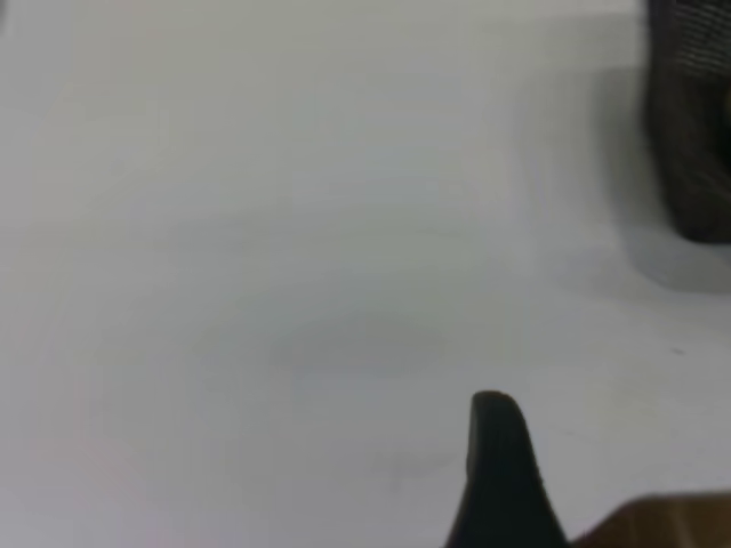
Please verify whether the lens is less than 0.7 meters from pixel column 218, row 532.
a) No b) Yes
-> b)
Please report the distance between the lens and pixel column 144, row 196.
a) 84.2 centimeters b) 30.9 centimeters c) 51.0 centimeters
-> c)
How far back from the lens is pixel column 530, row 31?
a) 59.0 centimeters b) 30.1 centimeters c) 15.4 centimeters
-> a)
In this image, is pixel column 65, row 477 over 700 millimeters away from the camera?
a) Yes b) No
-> b)
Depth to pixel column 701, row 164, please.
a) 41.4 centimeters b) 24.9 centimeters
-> a)
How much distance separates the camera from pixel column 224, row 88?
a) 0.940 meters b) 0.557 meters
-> b)
